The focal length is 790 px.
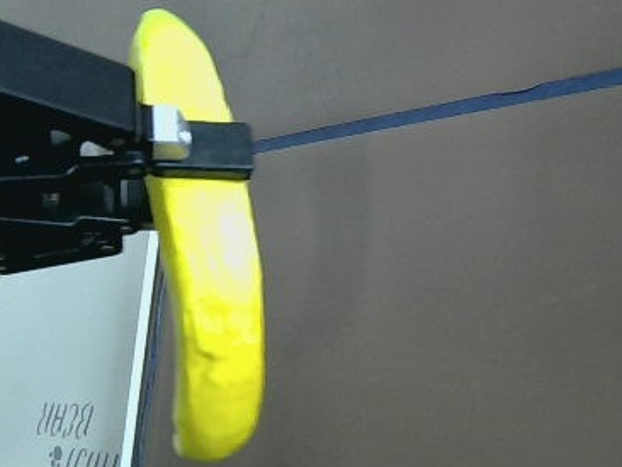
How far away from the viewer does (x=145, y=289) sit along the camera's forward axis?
640mm

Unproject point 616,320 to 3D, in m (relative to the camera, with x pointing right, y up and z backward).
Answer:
(0.154, -0.044, -0.395)

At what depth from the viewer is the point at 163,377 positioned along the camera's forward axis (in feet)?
1.997

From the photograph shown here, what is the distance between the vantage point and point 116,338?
0.655 meters

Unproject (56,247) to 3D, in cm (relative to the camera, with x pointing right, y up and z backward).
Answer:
(-10.1, -0.6, -31.4)

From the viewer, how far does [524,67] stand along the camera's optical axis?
0.465 metres

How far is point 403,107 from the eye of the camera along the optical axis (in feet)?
1.695

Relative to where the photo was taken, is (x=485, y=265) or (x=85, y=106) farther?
(x=485, y=265)

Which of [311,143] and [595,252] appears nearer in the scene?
[595,252]

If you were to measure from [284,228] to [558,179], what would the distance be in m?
0.202

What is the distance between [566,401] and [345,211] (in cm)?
19.6

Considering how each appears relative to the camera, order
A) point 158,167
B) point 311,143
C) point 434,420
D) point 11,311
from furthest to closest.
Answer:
point 11,311, point 311,143, point 434,420, point 158,167

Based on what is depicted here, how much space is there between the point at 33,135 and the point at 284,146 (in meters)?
0.325

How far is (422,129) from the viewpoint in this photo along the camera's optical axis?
50.2 cm

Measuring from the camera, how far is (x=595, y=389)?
0.394 meters

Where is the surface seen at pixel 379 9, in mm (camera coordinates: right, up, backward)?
(48, 155, -551)

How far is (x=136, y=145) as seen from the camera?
11.00 inches

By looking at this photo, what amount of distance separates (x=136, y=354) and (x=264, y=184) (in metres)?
0.176

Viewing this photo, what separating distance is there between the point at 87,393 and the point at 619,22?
19.49 inches

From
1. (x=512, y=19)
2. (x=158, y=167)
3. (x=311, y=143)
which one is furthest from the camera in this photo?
(x=311, y=143)

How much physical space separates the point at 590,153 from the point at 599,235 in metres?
0.046

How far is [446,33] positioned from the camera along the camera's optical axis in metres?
0.508
